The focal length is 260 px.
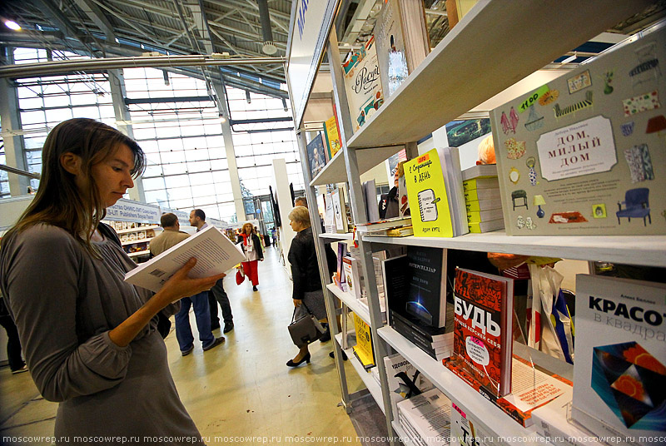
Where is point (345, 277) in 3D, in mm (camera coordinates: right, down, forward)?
(83, 374, 1804)

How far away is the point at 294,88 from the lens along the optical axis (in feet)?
6.63

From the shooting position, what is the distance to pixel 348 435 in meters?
1.84

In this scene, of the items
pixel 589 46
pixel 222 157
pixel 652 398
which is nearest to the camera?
pixel 652 398

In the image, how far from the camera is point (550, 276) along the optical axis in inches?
30.3

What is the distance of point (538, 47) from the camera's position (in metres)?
0.64

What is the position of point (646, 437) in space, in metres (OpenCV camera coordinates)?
(0.51, 0.35, 0.43)

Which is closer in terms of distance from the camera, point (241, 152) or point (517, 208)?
point (517, 208)

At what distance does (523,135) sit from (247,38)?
13.8 metres

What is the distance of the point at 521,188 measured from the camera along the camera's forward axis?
0.58 meters

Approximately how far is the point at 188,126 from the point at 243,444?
54.9ft

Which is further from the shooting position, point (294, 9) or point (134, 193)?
point (134, 193)

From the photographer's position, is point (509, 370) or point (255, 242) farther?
point (255, 242)

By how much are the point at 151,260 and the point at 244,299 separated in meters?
5.24

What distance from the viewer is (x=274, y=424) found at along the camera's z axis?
205 centimetres

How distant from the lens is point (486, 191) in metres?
0.75

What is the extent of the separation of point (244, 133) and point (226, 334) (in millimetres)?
15003

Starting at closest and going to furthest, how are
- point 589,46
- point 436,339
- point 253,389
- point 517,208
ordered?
1. point 517,208
2. point 436,339
3. point 253,389
4. point 589,46

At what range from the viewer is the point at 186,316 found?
11.2 ft

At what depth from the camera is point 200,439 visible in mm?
1086

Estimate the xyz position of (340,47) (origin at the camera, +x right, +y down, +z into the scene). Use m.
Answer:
(0.06, -1.42, 2.13)

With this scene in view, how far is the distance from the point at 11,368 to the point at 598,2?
6.48 metres

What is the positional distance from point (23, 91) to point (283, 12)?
1217cm
